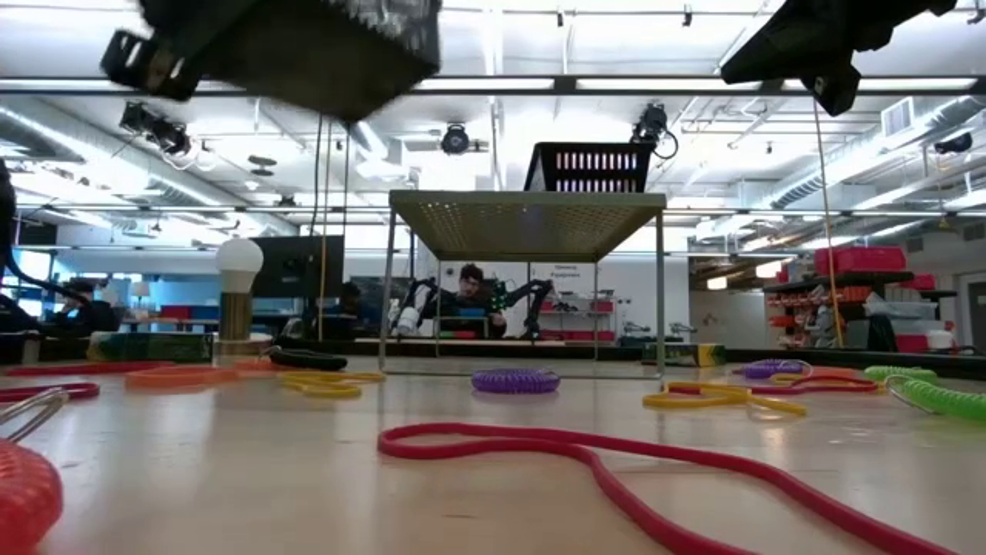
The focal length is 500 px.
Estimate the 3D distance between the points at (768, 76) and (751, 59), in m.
0.021
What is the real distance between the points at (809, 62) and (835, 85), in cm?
8.9
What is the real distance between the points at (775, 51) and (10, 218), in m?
0.610
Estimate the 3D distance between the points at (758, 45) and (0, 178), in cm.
58.9
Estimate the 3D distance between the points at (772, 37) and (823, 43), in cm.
3.2
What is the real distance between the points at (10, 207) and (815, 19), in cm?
62.6
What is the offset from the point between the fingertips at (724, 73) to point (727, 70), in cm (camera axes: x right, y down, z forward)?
0.0, 0.0, -0.6
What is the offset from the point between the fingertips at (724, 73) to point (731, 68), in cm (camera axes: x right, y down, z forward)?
0.1, -0.1, -0.7
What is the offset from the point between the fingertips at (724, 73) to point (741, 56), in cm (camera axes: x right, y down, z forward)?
0.7, -0.8, -1.1
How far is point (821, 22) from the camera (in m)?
0.336
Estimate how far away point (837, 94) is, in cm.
39.8
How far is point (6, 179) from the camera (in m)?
0.402
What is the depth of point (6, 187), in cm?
40.7
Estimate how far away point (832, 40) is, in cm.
34.1
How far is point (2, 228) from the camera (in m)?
0.412
